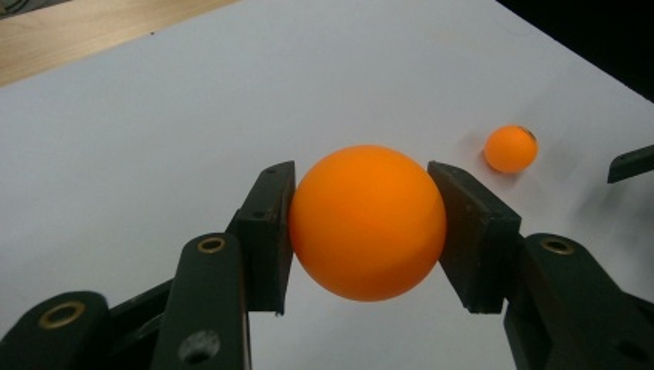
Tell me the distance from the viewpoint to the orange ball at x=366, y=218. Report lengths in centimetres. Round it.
8
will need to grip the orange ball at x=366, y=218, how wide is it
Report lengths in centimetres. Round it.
4
